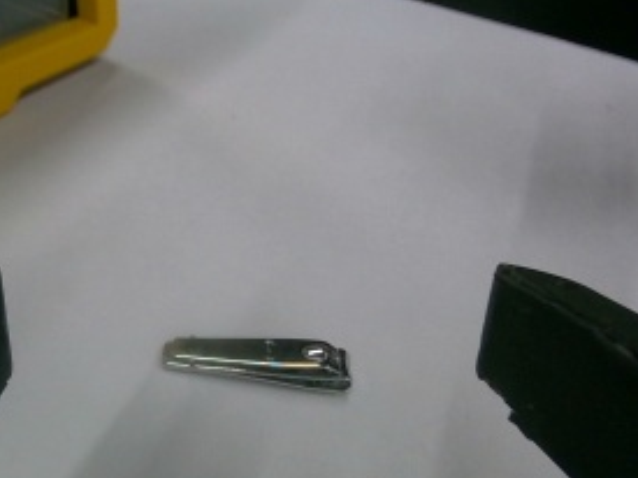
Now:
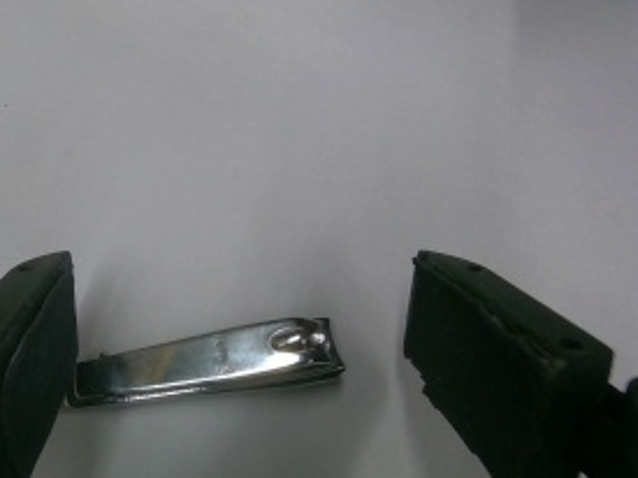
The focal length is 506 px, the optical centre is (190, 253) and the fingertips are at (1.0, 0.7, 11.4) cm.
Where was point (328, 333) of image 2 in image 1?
[342, 358]
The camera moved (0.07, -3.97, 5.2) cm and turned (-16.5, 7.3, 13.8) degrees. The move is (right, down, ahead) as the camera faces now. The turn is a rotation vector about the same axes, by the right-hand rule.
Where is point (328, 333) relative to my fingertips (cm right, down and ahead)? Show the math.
Match in image 1: (342, 358)
Lens distortion: small
Corrected for the turn = (342, 358) rotated by (16.5, -7.3, -13.8) degrees = (276, 181)
Shift in y = 181 - 333 = -152 px
Pixels from centre = 181 - 253 = -72 px
Depth = (focal length · move down - pixels from centre · move ahead) / shift = (506 · (-3.97) - (-72) · 5.2) / (-152) = (-2008.82 - (-374.4)) / (-152) = -1634.42 / (-152) = 10.8 cm
Right of the camera = (x - centre x) · depth / focal length = (328 - 190) · 10.8 / 506 = 2.9 cm
Down from the camera = (y - centre y) · depth / focal length = (333 - 253) · 10.8 / 506 = 1.7 cm
Offset = (right, down, depth) - fingertips = (2.9, 1.7, 10.8) - (1.0, 0.7, 11.4) = (1.9, 1.0, -0.6) cm
Would closing now pinch that exact spot? yes
